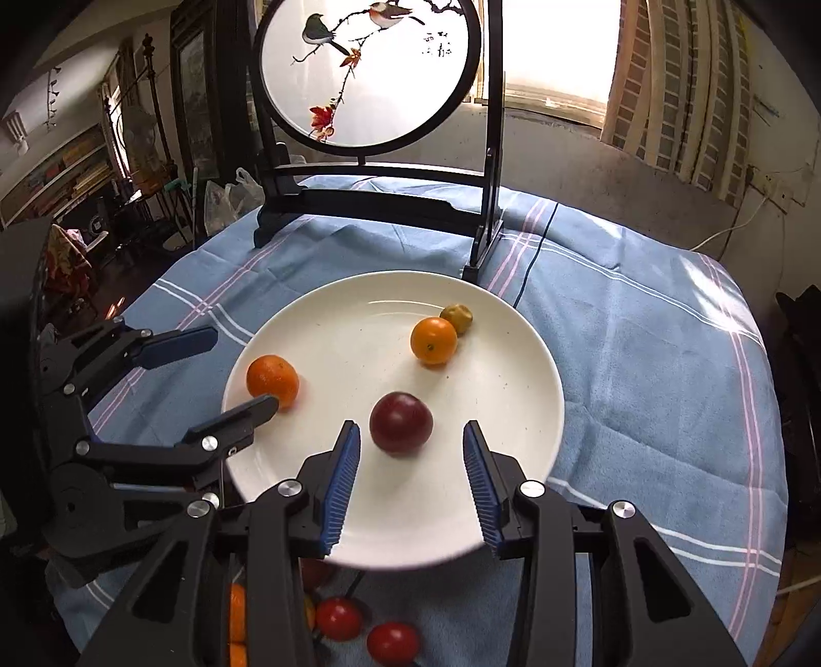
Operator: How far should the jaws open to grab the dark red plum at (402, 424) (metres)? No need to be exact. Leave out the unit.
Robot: 0.04
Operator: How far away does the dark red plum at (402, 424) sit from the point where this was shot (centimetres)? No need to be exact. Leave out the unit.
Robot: 19
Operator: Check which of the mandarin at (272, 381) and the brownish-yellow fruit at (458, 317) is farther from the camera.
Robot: brownish-yellow fruit
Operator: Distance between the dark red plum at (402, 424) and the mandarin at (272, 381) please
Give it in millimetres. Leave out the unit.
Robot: 102
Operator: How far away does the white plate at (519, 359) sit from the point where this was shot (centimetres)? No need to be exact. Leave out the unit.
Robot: 25
